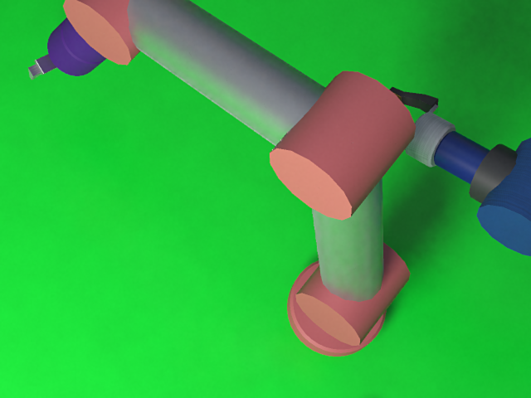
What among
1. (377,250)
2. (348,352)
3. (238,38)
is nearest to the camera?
(238,38)

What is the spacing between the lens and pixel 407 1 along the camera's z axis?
173.8 cm

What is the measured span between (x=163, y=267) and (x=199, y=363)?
14.6 centimetres

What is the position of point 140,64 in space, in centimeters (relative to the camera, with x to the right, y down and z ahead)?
(-18.8, -20.2, 164.3)

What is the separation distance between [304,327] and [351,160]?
490mm

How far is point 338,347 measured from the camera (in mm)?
1507

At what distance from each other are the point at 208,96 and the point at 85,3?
18.6 cm

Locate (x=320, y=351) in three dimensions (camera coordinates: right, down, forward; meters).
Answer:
(0.077, 0.213, 1.524)

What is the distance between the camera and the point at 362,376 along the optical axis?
5.036 feet

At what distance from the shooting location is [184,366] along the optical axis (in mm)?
1507

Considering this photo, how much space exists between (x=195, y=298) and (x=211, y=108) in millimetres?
292

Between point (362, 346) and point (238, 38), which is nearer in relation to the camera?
point (238, 38)

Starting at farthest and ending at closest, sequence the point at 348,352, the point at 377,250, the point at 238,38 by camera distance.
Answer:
the point at 348,352 → the point at 377,250 → the point at 238,38

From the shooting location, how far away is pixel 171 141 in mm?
1610

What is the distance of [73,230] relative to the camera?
1.548m

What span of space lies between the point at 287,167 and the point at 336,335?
1.320 feet

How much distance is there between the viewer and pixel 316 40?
1.694 metres

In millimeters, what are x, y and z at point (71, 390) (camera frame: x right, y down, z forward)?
(-261, 259, 1476)

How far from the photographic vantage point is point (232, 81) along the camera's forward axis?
1163mm

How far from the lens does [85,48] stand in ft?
4.512

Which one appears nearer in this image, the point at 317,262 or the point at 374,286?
the point at 374,286

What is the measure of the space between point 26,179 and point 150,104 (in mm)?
214

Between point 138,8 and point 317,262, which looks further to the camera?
point 317,262
